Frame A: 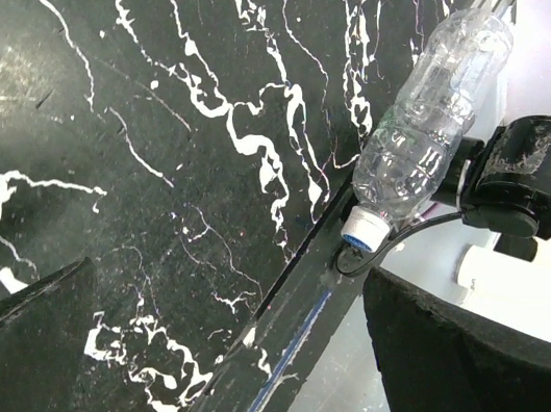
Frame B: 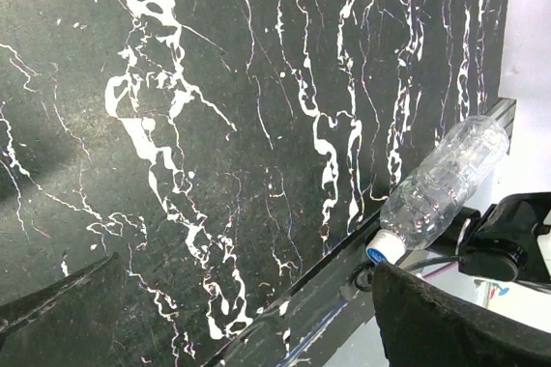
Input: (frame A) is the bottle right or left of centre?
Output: right
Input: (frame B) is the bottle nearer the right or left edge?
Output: right
